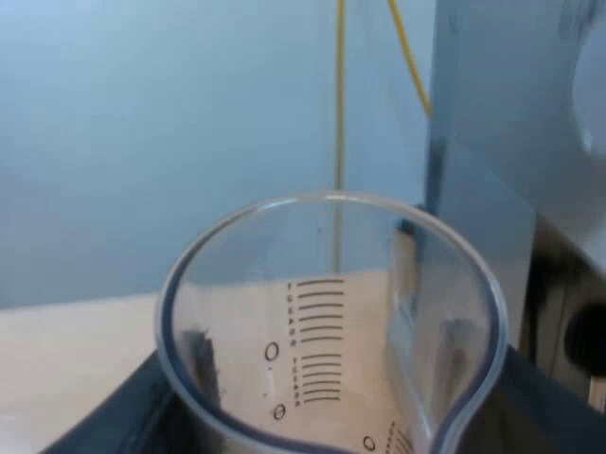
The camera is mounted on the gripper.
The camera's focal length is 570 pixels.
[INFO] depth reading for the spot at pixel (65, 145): 32.0 inches
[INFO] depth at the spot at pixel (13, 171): 32.1 inches
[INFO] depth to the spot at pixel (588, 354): 8.8 inches
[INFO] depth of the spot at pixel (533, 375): 3.6 inches
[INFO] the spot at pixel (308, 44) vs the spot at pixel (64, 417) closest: the spot at pixel (64, 417)
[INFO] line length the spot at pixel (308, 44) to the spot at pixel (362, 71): 4.1 inches
